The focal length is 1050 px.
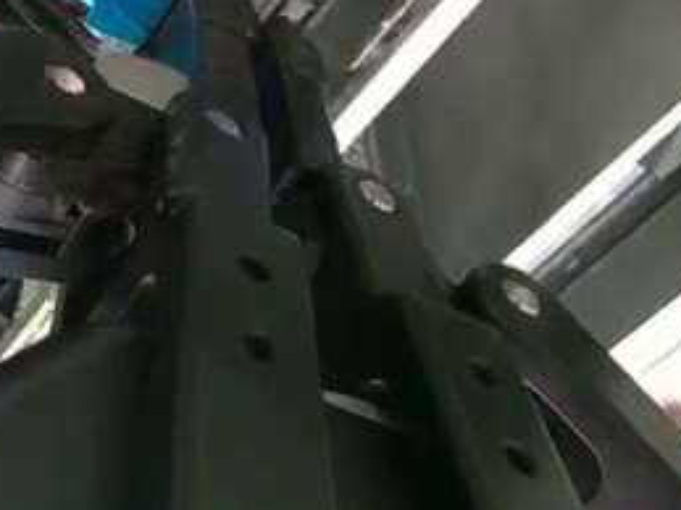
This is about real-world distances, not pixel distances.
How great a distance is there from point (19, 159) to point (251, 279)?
1.17 inches

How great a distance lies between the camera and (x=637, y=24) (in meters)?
0.234

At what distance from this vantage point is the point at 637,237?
0.197 metres

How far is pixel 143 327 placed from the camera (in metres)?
0.090

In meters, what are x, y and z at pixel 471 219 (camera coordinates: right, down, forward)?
(0.032, -0.009, 0.272)

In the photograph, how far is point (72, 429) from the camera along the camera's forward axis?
0.078 metres

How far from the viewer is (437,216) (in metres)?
0.287

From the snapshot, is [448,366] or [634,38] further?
[634,38]

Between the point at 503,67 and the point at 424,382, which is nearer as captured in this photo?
the point at 424,382

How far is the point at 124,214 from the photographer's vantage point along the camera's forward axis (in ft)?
0.378

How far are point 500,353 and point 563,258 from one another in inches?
3.98

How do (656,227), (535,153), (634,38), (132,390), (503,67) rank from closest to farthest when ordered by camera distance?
(132,390) < (656,227) < (634,38) < (535,153) < (503,67)

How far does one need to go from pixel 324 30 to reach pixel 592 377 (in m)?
0.092

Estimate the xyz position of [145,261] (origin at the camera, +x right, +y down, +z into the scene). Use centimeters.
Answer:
(-1.8, 0.1, 9.8)

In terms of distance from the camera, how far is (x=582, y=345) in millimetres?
126

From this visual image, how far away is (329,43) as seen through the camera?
0.191m

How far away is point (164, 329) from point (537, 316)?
55mm

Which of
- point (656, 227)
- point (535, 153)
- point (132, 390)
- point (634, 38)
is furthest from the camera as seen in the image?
point (535, 153)

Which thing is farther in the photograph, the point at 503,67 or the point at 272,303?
the point at 503,67

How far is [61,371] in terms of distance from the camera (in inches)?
3.23

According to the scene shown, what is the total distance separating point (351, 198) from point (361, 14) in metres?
0.066

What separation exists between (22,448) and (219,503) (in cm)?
1.5

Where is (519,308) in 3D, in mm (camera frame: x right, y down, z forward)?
(20, 6, 126)
